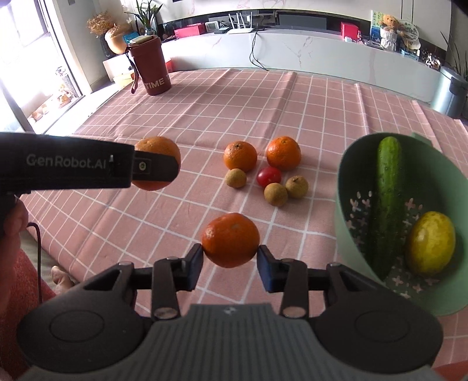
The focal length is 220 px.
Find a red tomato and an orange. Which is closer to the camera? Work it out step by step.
Red tomato: at (268, 175), depth: about 25.2 cm
Orange: at (231, 237), depth: about 12.3 cm
Comparison: 12.3 < 25.2
Closer: orange
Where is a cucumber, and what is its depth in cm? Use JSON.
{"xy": [387, 207], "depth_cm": 16.4}
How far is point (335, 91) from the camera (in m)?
0.403
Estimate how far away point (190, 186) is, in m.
0.288
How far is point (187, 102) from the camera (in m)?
0.441
